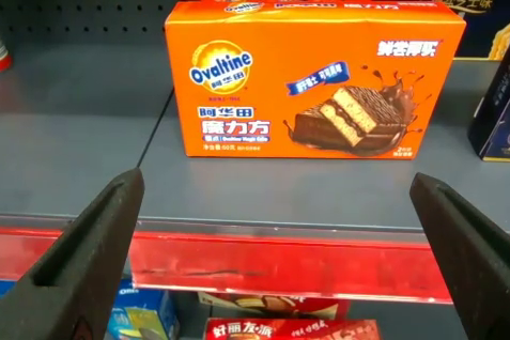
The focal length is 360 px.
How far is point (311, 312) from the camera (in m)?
0.532
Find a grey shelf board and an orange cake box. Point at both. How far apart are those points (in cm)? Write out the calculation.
Grey shelf board: at (276, 192), depth ≈ 25.2 cm
Orange cake box: at (310, 76), depth ≈ 24.0 cm
Gap in the image plane ≈ 8.2 cm
Depth gap = 25.2 − 24.0 = 1.2 cm
Total distance = √(gap in the image plane² + depth gap²) = √(8.2² + 1.2²) = 8.3 cm
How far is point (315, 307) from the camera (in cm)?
53.9
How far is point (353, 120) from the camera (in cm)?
25.8
